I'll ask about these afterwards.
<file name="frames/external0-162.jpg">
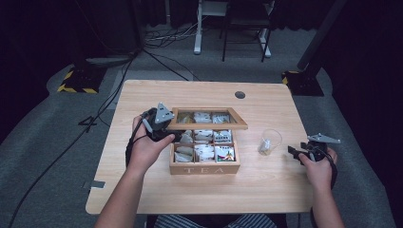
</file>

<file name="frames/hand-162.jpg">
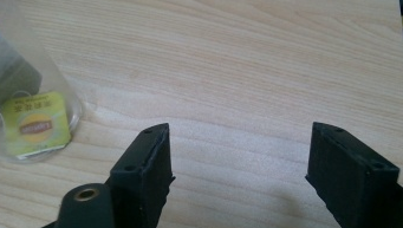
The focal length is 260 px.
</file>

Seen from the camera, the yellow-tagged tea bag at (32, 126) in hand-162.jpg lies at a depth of 136 millimeters.
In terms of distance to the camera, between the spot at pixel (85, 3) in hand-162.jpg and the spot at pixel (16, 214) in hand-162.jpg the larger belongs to the spot at pixel (85, 3) in hand-162.jpg.
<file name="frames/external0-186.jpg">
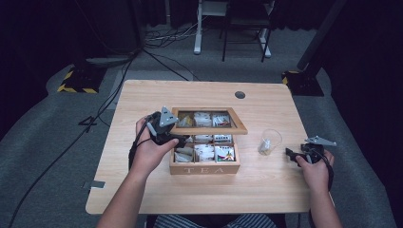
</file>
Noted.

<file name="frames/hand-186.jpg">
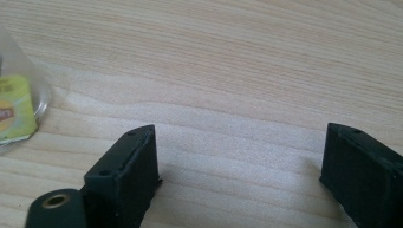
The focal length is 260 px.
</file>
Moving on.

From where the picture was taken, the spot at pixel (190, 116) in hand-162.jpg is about 143 millimeters away.
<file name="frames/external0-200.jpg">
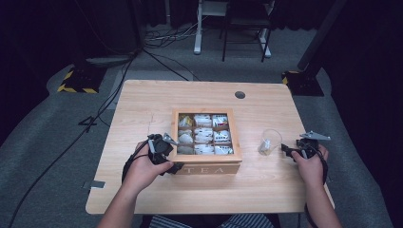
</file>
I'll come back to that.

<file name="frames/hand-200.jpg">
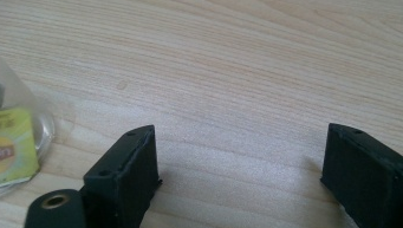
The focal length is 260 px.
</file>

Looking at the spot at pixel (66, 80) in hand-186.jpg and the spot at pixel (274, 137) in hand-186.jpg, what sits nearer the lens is the spot at pixel (274, 137) in hand-186.jpg.
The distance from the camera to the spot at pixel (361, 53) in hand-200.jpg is 135 millimeters.
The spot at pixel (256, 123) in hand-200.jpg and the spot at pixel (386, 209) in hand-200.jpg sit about 64 millimeters from each other.
